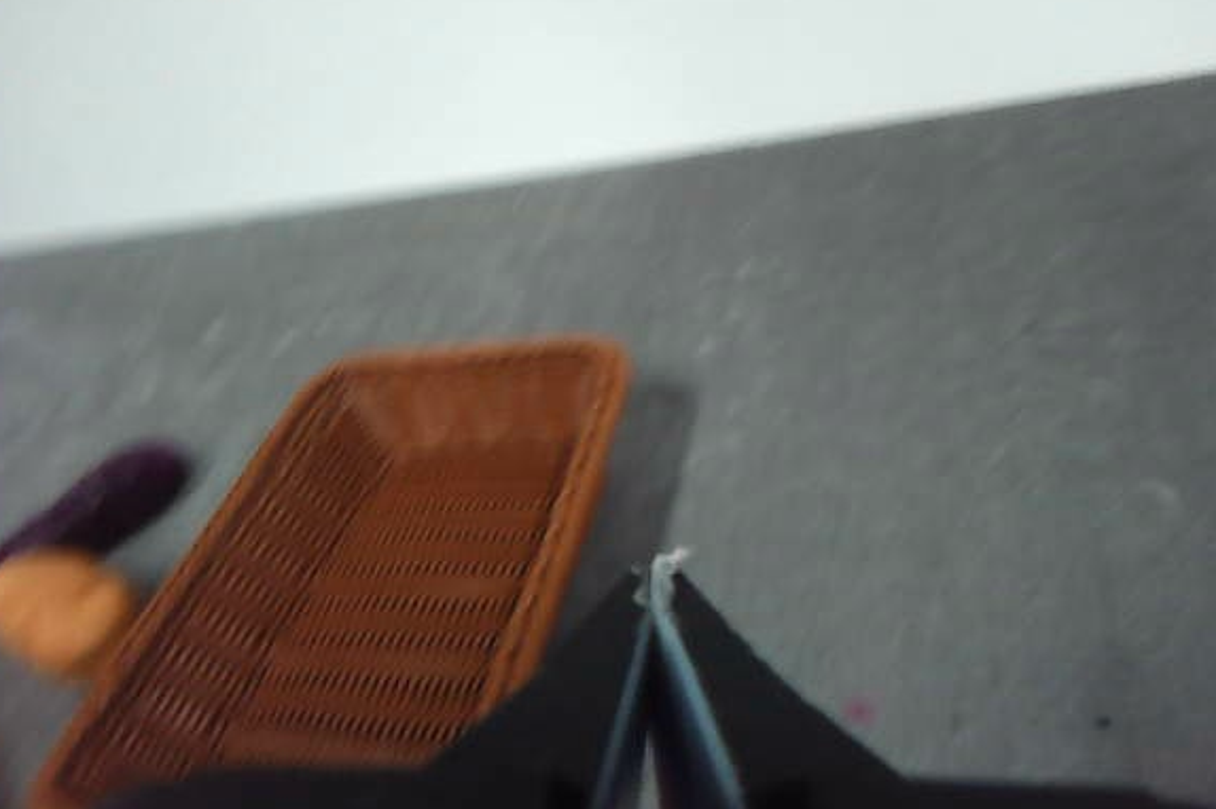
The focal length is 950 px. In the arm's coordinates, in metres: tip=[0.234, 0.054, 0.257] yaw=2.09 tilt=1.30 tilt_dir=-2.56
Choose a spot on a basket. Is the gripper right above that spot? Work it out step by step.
Basket: pixel (373, 566)
Going straight down, the gripper lands: below the image
Offset right in the image ≈ -0.201 m
Offset up in the image ≈ 0.252 m
Image right, in the arm's axes = (cos(yaw), sin(yaw)) = (cos(2.09), sin(2.09)) = (-0.496, 0.868)
Image up, in the arm's axes = (-sin(yaw), cos(yaw)) = (-0.868, -0.496)
Move = offset right · image right + offset up · image up = -0.201 · (-0.496, 0.868) + 0.252 · (-0.868, -0.496) = (-0.119, -0.299) m
Goal = tip + move = (0.234, 0.054) + (-0.119, -0.299) = (0.115, -0.245) m
Length of the move = √((-0.119)² + (-0.299)²) = 0.322 m
Lined up (within 0.02 m)? 0.322 ≥ 0.02, so no
